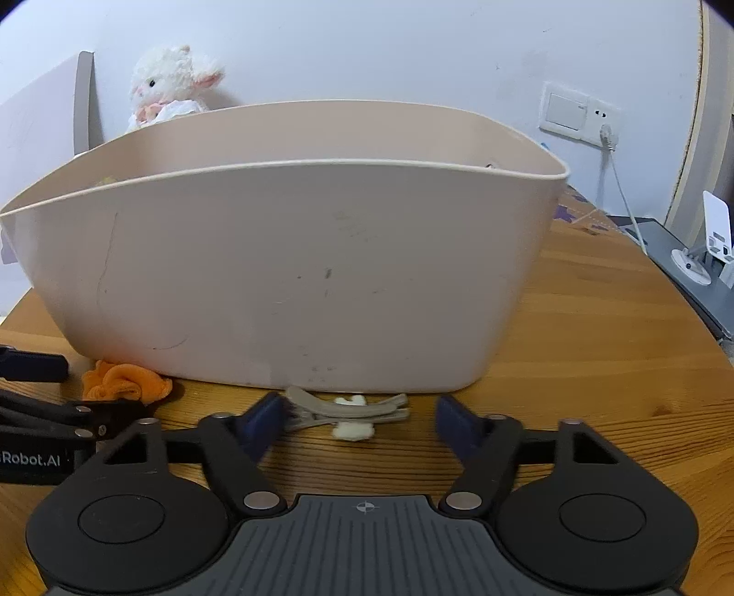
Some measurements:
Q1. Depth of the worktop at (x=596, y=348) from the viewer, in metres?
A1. 0.198 metres or so.

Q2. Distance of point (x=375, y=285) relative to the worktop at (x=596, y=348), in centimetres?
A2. About 18.2 centimetres, straight-line.

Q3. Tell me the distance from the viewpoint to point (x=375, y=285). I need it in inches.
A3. About 4.3 inches from the camera.

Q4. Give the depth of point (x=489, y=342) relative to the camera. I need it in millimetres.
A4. Looks like 137 millimetres.

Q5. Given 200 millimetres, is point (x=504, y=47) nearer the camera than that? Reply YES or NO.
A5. NO

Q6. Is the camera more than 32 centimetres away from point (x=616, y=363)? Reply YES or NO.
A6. NO

